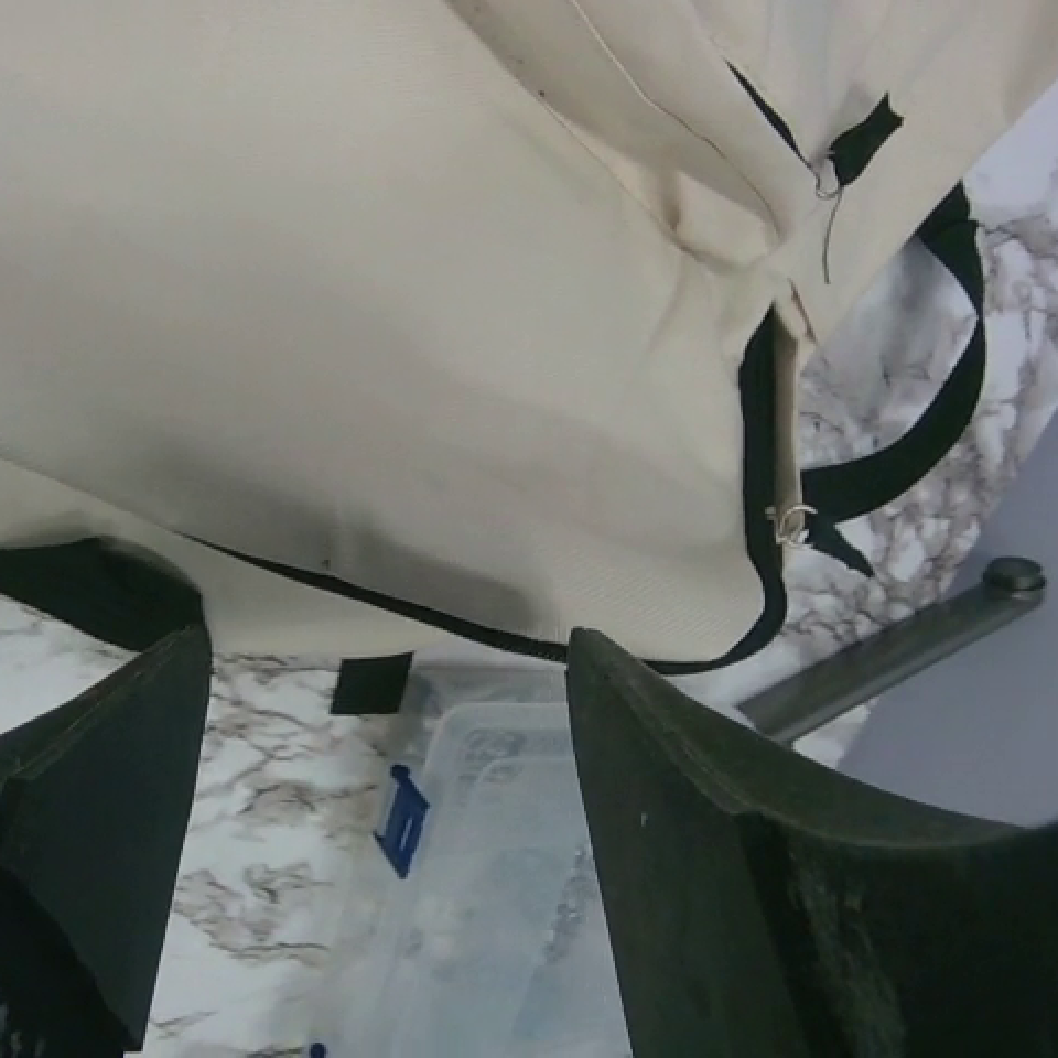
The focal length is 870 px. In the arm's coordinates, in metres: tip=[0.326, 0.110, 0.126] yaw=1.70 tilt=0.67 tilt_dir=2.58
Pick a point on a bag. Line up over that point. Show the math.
Bag: pixel (404, 318)
Spot straight below the gripper: (220, 479)
Gap right in the picture ≈ 0.036 m
Gap up in the picture ≈ 0.047 m
Picture right, in the arm's axes = (cos(yaw), sin(yaw)) = (cos(1.70), sin(1.70)) = (-0.129, 0.992)
Picture up, in the arm's axes = (-sin(yaw), cos(yaw)) = (-0.992, -0.129)
Move = gap right · picture right + gap up · picture up = 0.036 · (-0.129, 0.992) + 0.047 · (-0.992, -0.129) = (-0.051, 0.030) m
New position = tip + move = (0.326, 0.110) + (-0.051, 0.030) = (0.275, 0.140) m
Distance to move = √((-0.051)² + 0.030²) = 0.059 m
Lined up to begin with (within 0.02 m)? 0.059 ≥ 0.02, so no
